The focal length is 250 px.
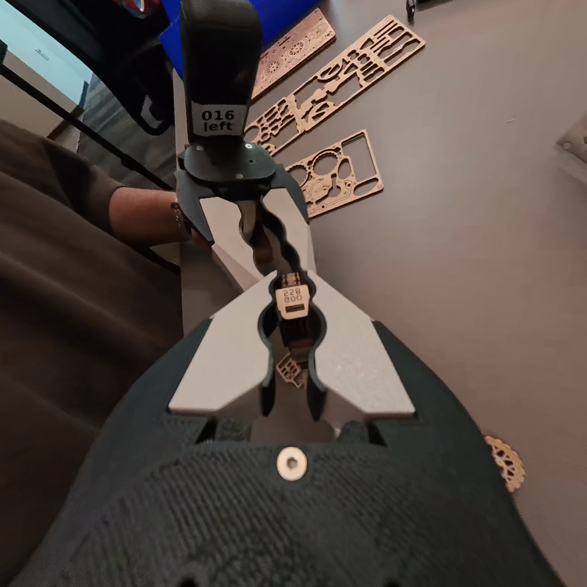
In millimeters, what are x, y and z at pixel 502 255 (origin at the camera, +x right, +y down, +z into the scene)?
(176, -32, 207)

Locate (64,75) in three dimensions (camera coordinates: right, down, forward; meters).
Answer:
(-2.759, -2.633, 2.969)

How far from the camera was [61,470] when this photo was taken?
0.196 metres

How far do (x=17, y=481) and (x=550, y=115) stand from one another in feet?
1.695

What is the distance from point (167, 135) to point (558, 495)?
256.4cm

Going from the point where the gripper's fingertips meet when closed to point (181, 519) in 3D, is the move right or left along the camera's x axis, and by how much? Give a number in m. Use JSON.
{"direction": "left", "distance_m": 0.019}

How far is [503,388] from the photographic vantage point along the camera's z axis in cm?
18.4

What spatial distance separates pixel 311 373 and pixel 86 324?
0.847 feet

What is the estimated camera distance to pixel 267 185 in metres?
0.202

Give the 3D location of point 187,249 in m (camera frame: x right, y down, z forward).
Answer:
(-0.166, -0.069, 0.385)

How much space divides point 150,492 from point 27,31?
15.949ft

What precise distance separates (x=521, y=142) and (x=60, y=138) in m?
4.338

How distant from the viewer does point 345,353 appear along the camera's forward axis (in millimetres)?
80

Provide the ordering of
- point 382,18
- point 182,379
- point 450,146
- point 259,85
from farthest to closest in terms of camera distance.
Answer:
point 259,85
point 382,18
point 450,146
point 182,379

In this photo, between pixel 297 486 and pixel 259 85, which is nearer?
pixel 297 486

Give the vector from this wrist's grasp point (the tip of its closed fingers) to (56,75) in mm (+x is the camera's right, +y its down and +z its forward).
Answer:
(-2768, -2525, 2719)

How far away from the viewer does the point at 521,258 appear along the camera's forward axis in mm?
201

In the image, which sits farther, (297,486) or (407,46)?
(407,46)

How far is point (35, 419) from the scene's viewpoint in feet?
0.625

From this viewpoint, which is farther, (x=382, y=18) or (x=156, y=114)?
(x=156, y=114)

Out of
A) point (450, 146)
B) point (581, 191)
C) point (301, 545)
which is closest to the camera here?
point (301, 545)

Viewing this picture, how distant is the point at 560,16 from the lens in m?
0.238

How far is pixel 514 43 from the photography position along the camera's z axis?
0.822 feet

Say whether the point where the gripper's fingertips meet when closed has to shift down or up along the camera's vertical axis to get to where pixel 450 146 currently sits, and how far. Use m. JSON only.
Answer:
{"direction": "up", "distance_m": 0.136}

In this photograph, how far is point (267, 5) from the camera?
0.396 meters

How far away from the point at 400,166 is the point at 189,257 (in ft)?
1.014

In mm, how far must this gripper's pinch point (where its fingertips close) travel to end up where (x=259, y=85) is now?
422
